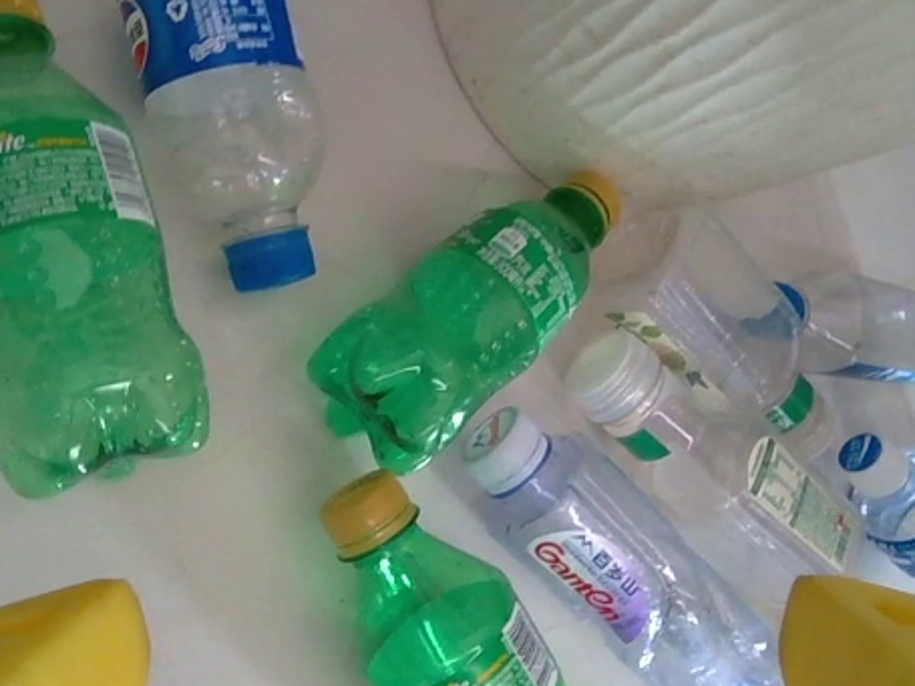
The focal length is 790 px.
[INFO] est. length of the cap at (268, 260): 2.9 centimetres
[INFO] the cap at (268, 260) grip opening: 1.9 centimetres
[INFO] camera-nearest of the green bottle at (57, 316) and the cap at (268, 260): The green bottle
